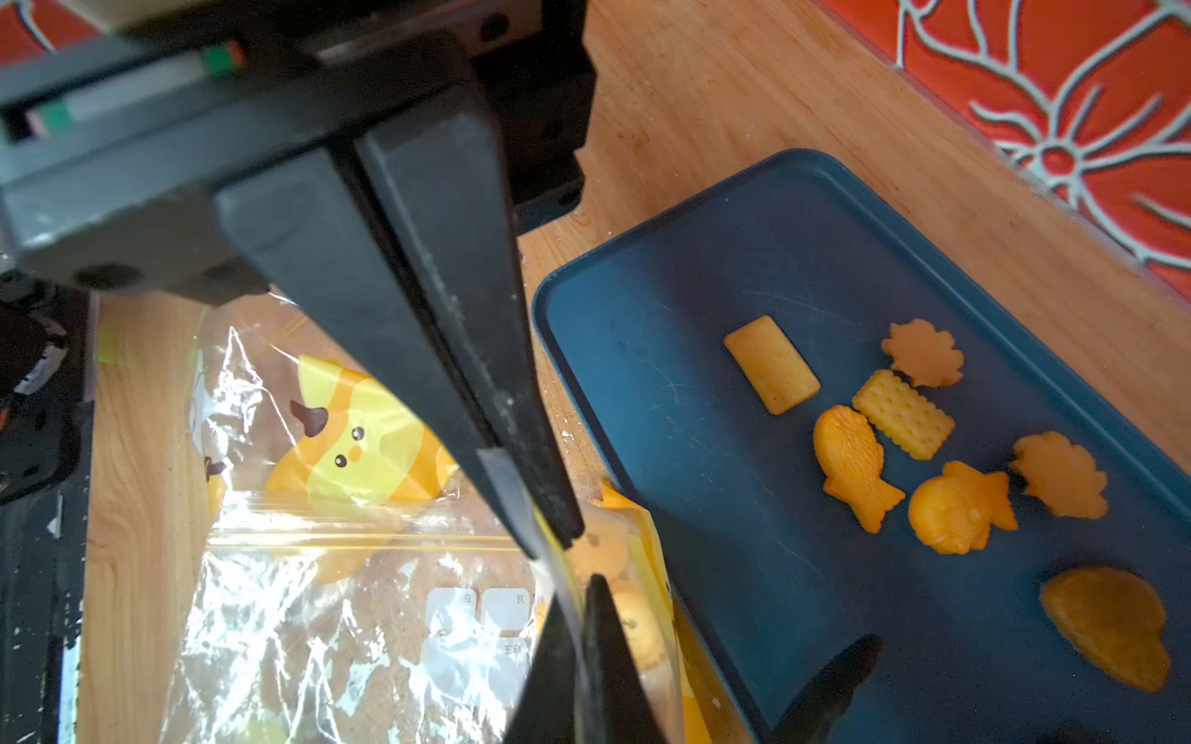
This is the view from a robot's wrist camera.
Euclidean distance the cookies at (x=901, y=412) to the dark blue rectangular tray at (x=677, y=385) (inches) ... 5
camera range to the cookies at (x=901, y=412) (inches) ... 10
the dark blue rectangular tray at (x=677, y=385) camera depth (inches) ... 11
